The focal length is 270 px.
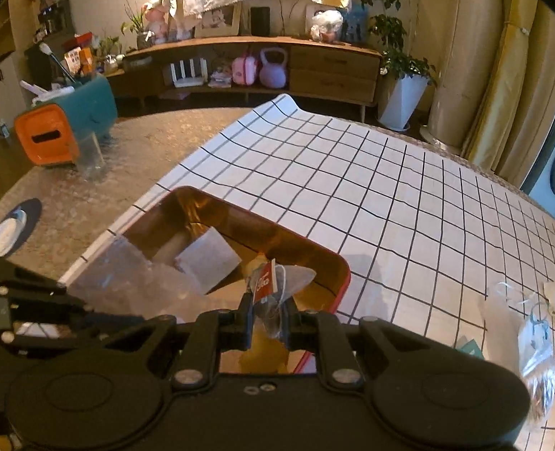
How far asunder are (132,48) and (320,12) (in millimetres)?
1408

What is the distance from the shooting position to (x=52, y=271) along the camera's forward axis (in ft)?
0.807

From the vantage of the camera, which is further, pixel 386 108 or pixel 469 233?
pixel 386 108

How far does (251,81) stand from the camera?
4.877ft

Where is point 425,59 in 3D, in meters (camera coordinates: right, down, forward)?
(0.873, -0.987, 1.176)

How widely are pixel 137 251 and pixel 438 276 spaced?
0.318 meters

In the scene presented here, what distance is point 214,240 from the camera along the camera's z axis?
0.830ft

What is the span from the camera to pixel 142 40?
4.624 ft

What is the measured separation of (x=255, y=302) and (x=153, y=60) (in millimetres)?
2002

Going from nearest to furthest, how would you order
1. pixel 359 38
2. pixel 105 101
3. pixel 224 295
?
pixel 224 295 < pixel 105 101 < pixel 359 38

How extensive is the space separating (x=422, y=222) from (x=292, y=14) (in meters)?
1.749

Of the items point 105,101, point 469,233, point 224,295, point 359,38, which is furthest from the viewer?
point 359,38

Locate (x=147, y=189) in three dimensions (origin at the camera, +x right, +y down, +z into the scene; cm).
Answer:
(-18.5, -5.2, 34.9)

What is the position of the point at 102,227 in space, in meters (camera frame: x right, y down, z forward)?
(-0.230, 0.000, 0.299)

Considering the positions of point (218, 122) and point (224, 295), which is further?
point (218, 122)

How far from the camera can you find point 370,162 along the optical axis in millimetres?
400

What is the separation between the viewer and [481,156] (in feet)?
3.785

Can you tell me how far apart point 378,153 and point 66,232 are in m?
0.502

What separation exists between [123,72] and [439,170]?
80.87 inches

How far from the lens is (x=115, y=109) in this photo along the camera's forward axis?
1.449ft

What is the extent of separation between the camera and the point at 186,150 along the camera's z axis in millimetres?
417

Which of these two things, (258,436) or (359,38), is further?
(359,38)

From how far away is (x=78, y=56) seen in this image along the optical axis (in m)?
1.468
